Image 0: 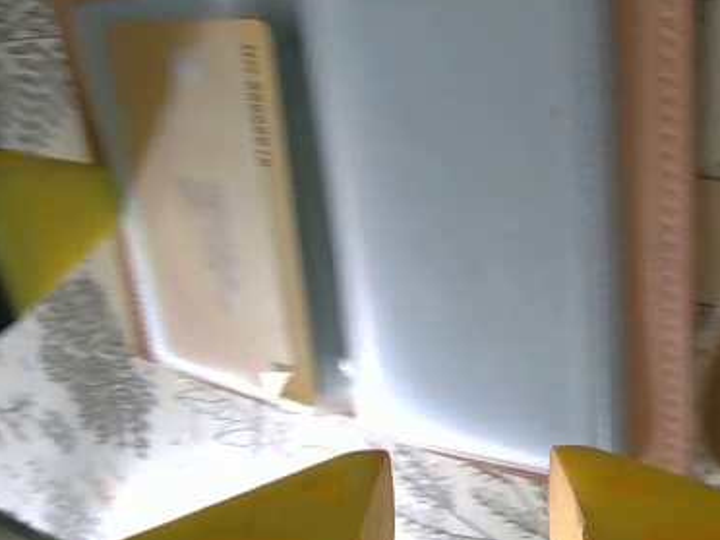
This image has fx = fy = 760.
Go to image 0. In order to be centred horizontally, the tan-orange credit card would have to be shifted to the right.
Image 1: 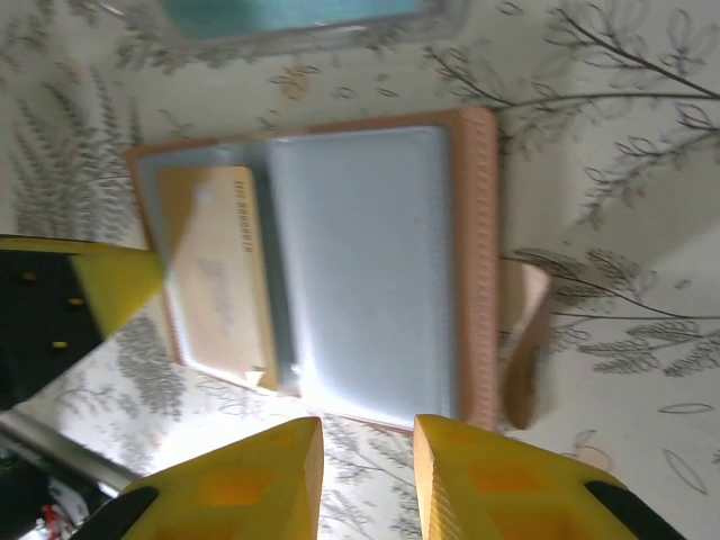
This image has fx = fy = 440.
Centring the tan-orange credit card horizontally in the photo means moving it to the right.
